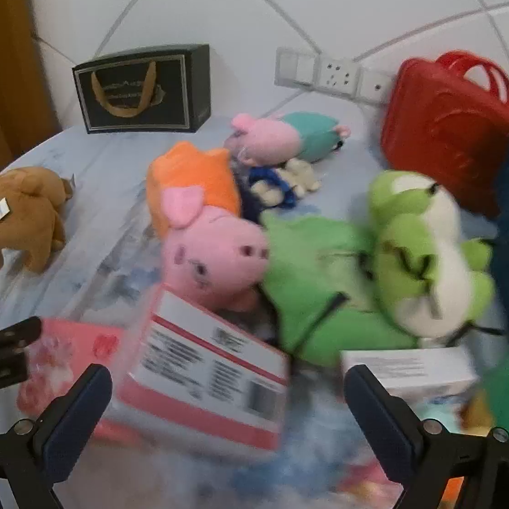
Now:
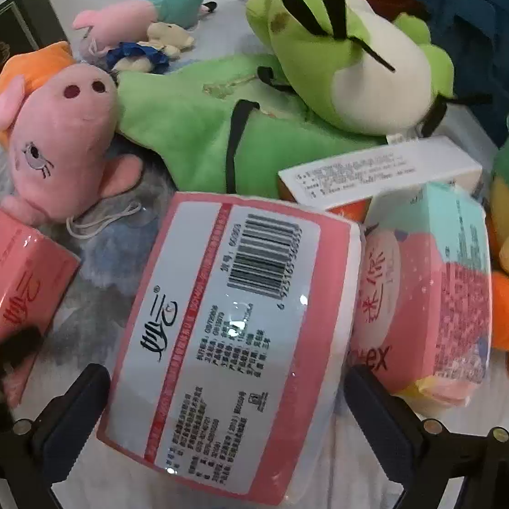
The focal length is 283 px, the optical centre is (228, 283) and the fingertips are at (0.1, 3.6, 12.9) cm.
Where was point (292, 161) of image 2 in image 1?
[352, 345]
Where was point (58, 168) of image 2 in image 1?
[212, 289]
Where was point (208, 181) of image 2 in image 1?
[298, 341]
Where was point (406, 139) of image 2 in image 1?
[432, 344]
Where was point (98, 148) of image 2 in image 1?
[243, 289]
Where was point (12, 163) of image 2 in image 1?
[170, 253]
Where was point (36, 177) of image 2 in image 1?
[191, 283]
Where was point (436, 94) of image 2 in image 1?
[466, 321]
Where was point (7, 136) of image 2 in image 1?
[170, 227]
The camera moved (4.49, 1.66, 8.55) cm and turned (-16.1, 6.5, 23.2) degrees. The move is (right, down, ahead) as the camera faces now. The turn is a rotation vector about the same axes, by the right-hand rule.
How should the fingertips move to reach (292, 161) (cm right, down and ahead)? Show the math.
Match in image 1: (352, 345)
Lens distortion: too large to triangulate
Depth by eye ≈ 14.4 cm
Right of the camera ≈ 3.6 cm
Down from the camera ≈ -6.8 cm
Offset = (right, down, depth) − fingertips = (3.6, -6.8, 14.4) − (0.1, 3.6, 12.9) = (3.5, -10.4, 1.5) cm
Between the fingers? no
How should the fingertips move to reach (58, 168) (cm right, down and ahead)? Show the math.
Match in image 1: (212, 289)
Lens distortion: too large to triangulate
Depth by eye ≈ 11.8 cm
Right of the camera ≈ -8.8 cm
Down from the camera ≈ -6.0 cm
Offset = (right, down, depth) − fingertips = (-8.8, -6.0, 11.8) − (0.1, 3.6, 12.9) = (-8.9, -9.6, -1.1) cm
Between the fingers? no
